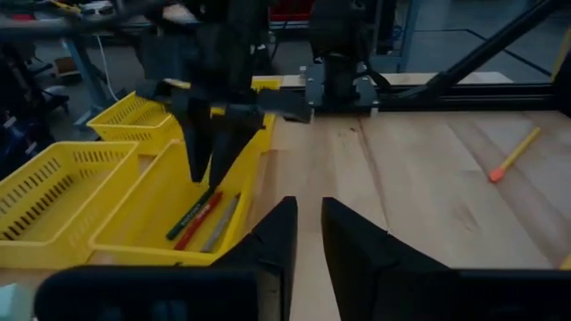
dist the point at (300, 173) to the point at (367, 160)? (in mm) Roughly 94 mm.
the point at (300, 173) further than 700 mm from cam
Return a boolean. False
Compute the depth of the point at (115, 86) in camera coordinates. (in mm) Approximately 2753 mm.
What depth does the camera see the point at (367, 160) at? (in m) About 0.391 m from the camera.
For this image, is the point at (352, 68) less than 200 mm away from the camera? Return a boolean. False
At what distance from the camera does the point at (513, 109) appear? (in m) The depth is 0.484 m.
